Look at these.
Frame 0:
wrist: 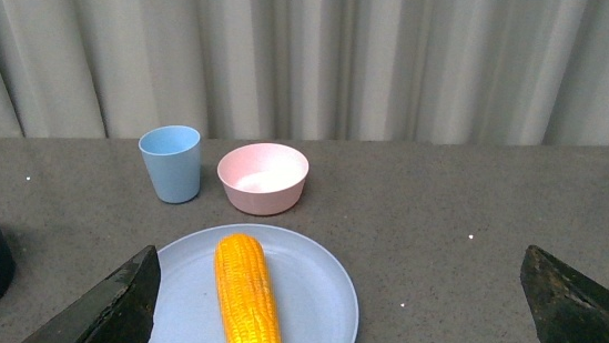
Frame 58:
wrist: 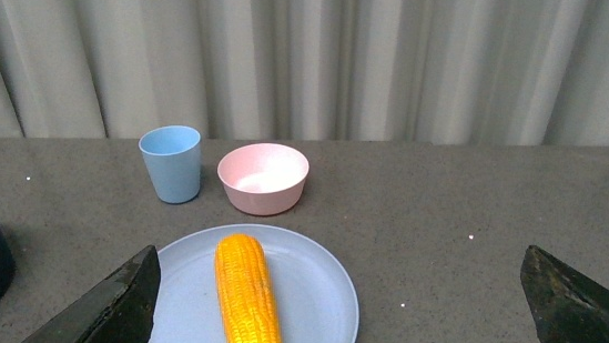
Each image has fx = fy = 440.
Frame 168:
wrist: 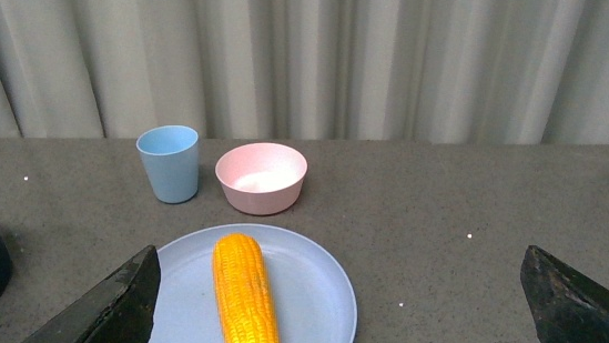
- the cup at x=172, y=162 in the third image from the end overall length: 4.2 inches
